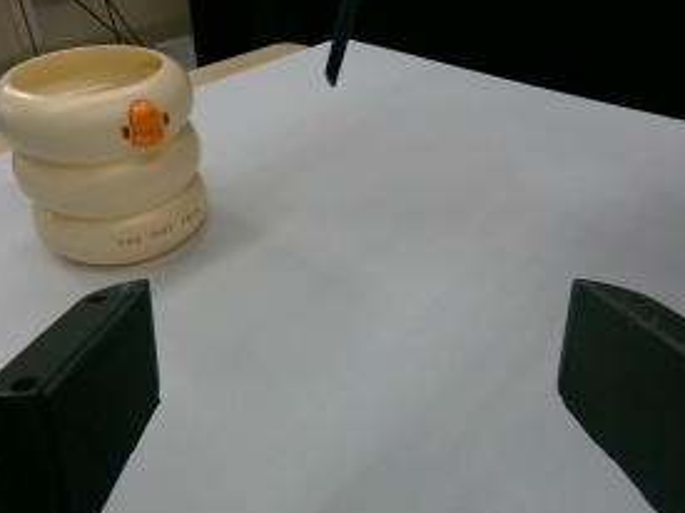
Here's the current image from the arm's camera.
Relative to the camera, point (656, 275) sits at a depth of 31.7 cm.
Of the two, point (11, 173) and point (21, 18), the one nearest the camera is point (11, 173).
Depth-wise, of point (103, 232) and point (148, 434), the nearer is point (148, 434).
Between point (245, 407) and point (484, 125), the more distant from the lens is point (484, 125).
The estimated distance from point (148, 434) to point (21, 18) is 170.2 cm.
